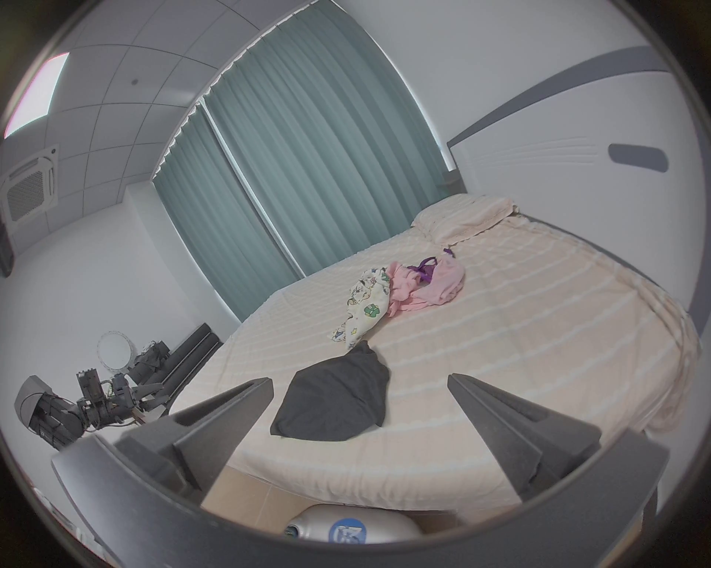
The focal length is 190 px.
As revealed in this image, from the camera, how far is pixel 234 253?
2.200 meters

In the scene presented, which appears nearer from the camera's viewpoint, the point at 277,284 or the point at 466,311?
the point at 466,311

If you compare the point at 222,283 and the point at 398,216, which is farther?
the point at 222,283

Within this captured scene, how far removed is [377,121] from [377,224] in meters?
0.923

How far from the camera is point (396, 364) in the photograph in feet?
1.423

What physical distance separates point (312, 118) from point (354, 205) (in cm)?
90.9

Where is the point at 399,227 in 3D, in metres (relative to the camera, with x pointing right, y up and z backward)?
(0.418, 0.546, -1.747)

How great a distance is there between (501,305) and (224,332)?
10.514 feet

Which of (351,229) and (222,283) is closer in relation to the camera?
(351,229)

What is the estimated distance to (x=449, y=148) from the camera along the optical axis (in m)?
1.073

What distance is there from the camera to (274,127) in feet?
4.678

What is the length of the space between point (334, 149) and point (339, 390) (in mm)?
1807

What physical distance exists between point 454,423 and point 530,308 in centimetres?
30.2

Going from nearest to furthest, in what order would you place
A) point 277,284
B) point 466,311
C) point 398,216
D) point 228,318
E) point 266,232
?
point 466,311, point 398,216, point 266,232, point 277,284, point 228,318

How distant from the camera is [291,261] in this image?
211.2 cm

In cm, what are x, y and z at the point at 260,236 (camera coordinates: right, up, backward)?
(-107.1, 55.2, -201.5)

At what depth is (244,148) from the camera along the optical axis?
1.551m

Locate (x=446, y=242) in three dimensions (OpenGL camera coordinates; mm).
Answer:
(402, 187, -782)

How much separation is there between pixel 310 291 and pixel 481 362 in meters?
1.140

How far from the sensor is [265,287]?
2.375 m

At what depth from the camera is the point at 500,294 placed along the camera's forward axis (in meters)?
0.423

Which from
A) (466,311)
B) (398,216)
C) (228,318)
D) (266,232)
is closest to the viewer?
(466,311)

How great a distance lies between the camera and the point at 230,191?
1.802 metres
